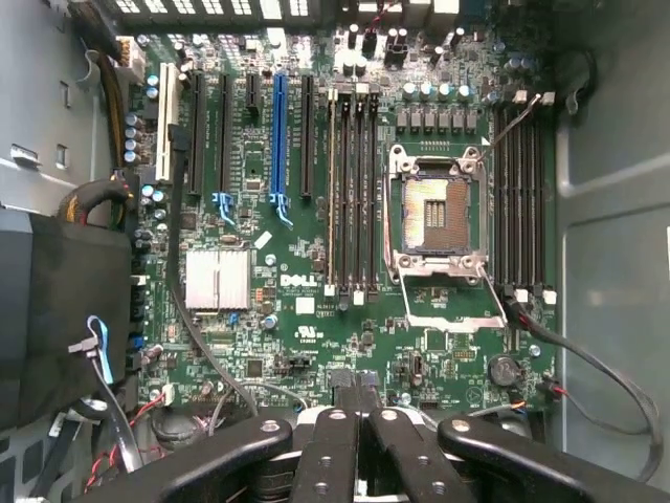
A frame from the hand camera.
Toward which side of the frame must the empty processor socket be moved to get to the motherboard near (x=314, y=314)? Say left or right.
Options: left | right
left
To get to the motherboard near (x=314, y=314), does the empty processor socket need to travel up or down in the frame?
Options: down | up
down
Is the empty processor socket too wide for the robot's fingers, which open to 2 centimeters?
Options: Yes | No
Yes
